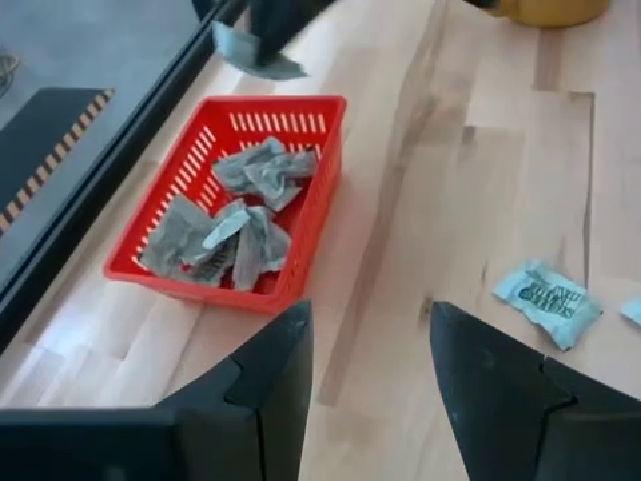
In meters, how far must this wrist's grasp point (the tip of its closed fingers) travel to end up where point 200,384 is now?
0.05

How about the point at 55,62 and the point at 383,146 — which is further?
the point at 55,62

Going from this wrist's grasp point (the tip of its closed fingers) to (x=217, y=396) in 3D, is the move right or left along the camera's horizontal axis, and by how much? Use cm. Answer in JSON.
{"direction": "left", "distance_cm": 2.8}

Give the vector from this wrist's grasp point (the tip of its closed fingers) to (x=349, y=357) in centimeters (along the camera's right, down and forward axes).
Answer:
(0.3, 4.7, 13.8)

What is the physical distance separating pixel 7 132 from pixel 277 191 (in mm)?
2288

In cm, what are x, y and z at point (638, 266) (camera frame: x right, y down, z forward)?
(17.9, 1.5, 23.6)

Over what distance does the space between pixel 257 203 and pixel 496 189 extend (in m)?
0.17

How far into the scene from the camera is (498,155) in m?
0.30

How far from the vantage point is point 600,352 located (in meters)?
0.22

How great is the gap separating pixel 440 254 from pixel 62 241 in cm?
28.1

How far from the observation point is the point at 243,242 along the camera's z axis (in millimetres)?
281

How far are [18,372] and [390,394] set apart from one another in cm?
25.0

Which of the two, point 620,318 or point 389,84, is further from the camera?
point 389,84

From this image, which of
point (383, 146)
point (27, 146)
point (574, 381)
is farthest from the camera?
point (27, 146)

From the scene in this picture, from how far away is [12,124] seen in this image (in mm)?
2062

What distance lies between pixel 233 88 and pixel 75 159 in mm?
1755

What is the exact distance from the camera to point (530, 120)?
312 mm

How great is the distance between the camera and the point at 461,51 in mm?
371

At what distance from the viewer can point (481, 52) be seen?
364 mm

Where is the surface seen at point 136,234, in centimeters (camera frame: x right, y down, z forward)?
(-11.3, -0.4, 26.9)

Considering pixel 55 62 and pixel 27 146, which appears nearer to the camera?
pixel 27 146

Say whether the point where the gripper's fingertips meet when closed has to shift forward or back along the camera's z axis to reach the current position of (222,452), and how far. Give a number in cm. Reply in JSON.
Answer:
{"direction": "back", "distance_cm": 6.5}

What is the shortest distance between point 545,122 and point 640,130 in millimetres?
60

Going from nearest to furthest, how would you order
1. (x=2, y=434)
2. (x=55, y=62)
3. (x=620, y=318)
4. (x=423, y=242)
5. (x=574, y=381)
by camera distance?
1. (x=2, y=434)
2. (x=574, y=381)
3. (x=620, y=318)
4. (x=423, y=242)
5. (x=55, y=62)

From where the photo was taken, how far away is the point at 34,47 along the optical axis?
251.6cm

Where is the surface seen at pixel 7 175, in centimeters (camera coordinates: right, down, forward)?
(-131.8, -27.3, 184.7)

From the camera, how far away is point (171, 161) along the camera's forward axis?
11.49 inches
